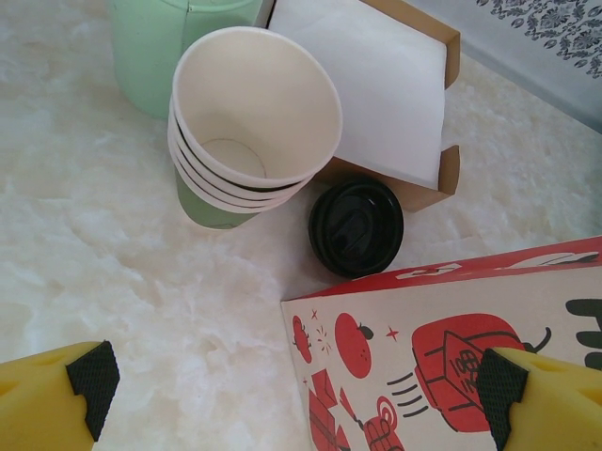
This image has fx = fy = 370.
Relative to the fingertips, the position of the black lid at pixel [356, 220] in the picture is higher.
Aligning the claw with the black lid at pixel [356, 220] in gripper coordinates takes 5 centimeters right and 7 centimeters down.
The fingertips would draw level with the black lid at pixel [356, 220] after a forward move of 24 centimeters.
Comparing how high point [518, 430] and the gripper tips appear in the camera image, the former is lower.
